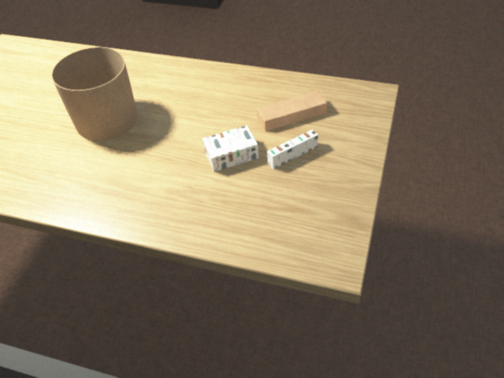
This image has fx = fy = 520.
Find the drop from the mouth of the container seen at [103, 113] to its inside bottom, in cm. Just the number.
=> 12.2
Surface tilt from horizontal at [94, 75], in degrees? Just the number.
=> 88
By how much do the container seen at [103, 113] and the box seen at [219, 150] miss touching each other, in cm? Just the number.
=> 17.1
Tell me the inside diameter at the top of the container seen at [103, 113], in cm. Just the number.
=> 13.5
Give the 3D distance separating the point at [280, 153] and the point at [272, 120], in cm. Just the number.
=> 10.0
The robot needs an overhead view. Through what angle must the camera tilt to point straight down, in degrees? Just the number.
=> 41
